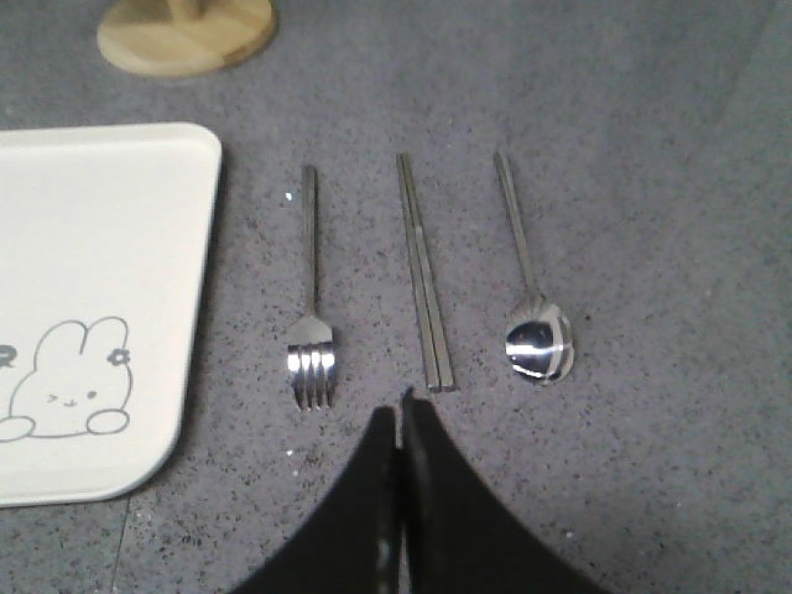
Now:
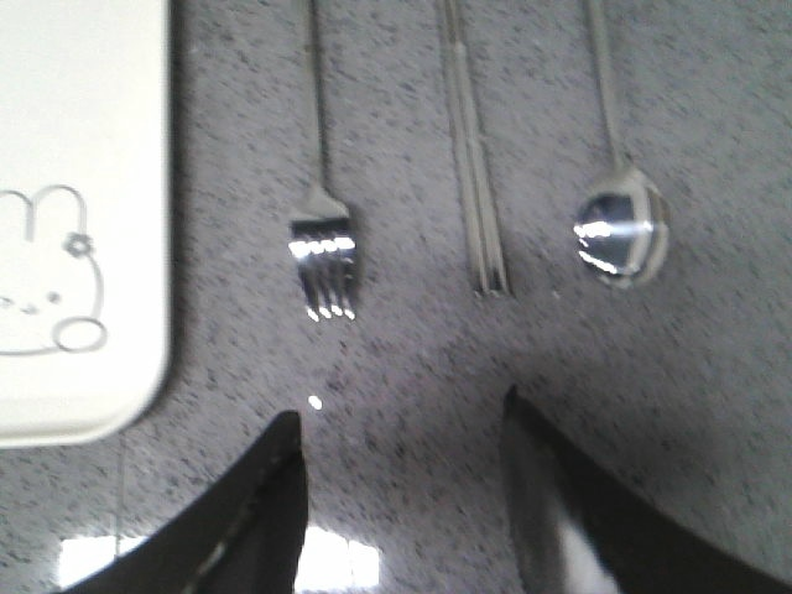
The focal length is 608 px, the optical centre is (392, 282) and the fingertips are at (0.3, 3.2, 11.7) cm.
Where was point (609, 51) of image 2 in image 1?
[523, 229]
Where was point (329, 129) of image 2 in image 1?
[321, 279]
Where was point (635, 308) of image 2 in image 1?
[555, 398]
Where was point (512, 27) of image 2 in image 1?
[456, 219]
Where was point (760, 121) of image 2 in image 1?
[638, 274]
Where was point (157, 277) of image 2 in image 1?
[179, 374]
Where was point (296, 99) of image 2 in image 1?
[298, 261]
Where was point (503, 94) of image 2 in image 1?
[450, 258]
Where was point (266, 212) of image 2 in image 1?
[269, 334]
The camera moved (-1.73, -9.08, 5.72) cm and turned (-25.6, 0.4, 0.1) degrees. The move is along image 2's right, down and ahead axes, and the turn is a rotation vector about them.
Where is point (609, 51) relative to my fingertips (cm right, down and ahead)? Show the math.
Same point in image 1: (523, 229)
Lens distortion: small
With the camera's turn undone = (523, 229) rotated by (25.6, -0.4, -0.1) degrees = (538, -77)
Shift in y = -77 − 51 = -128 px
Pixels from centre = -77 − 282 = -359 px
Depth = (focal length × move down − pixels from centre × move ahead) ÷ shift = (608 × (-9.08) − (-359) × 5.72) ÷ (-128) = (-5520.64 − (-2053.48)) ÷ (-128) = -3467.16 ÷ (-128) = 27.1 cm
Right of the camera = (x − centre x) × depth ÷ focal length = (609 − 392) × 27.1 ÷ 608 = 9.7 cm
Down from the camera = (y − centre y) × depth ÷ focal length = (51 − 282) × 27.1 ÷ 608 = -10.3 cm
Offset = (right, down, depth) − fingertips = (9.7, -10.3, 27.1) − (0.3, 3.2, 11.7) = (9.4, -13.5, 15.4) cm
If I closed now, would that point be between the fingertips? no
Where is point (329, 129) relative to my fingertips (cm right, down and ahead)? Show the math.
Same point in image 1: (321, 279)
Lens distortion: small
With the camera's turn undone = (321, 279) rotated by (25.6, -0.4, -0.1) degrees = (308, -13)
Shift in y = -13 − 129 = -142 px
Pixels from centre = -13 − 282 = -295 px
Depth = (focal length × move down − pixels from centre × move ahead) ÷ shift = (608 × (-9.08) − (-295) × 5.72) ÷ (-142) = (-5520.64 − (-1687.4)) ÷ (-142) = -3833.24 ÷ (-142) = 27.0 cm
Right of the camera = (x − centre x) × depth ÷ focal length = (329 − 392) × 27.0 ÷ 608 = -2.8 cm
Down from the camera = (y − centre y) × depth ÷ focal length = (129 − 282) × 27.0 ÷ 608 = -6.8 cm
Offset = (right, down, depth) − fingertips = (-2.8, -6.8, 27.0) − (0.3, 3.2, 11.7) = (-3.1, -10.0, 15.3) cm
If I closed now, would that point be between the fingertips? no
